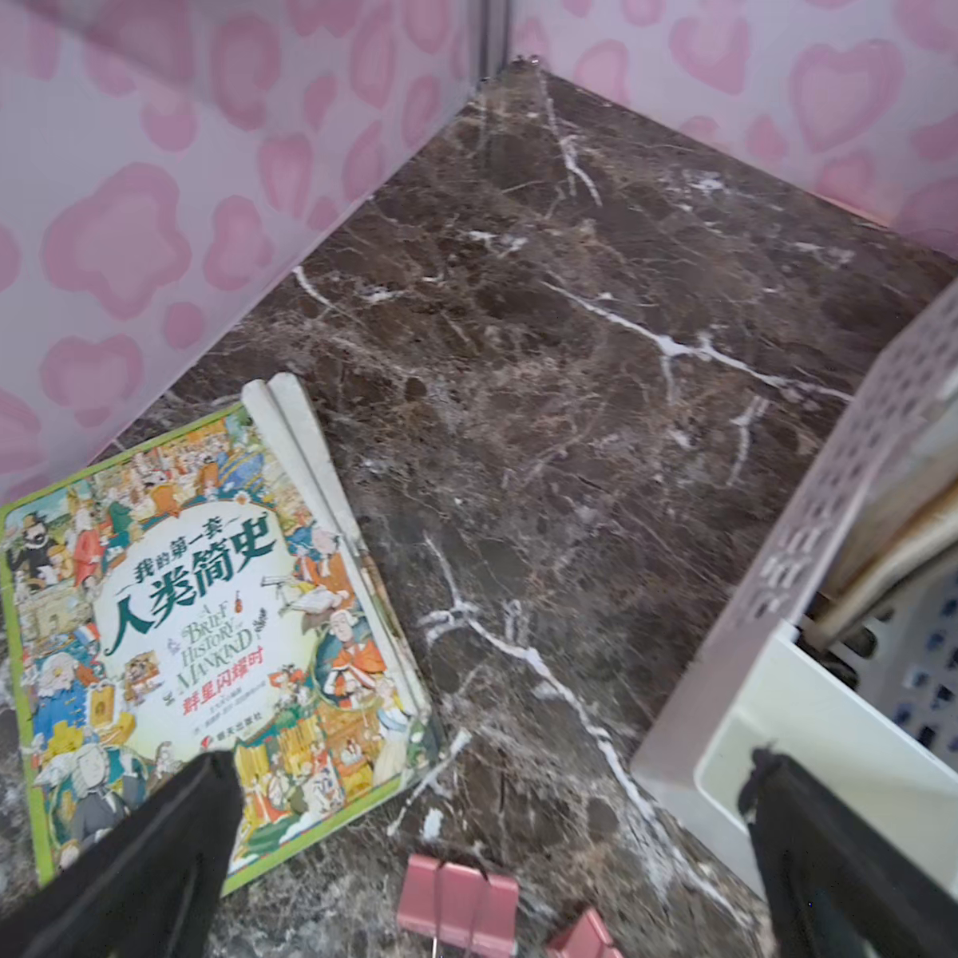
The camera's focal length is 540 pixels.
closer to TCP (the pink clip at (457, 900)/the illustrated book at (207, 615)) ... pink clip
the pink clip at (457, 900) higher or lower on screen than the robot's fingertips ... lower
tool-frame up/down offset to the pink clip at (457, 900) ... down 17.3 cm
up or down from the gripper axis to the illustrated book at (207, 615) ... down
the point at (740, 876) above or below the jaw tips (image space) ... below
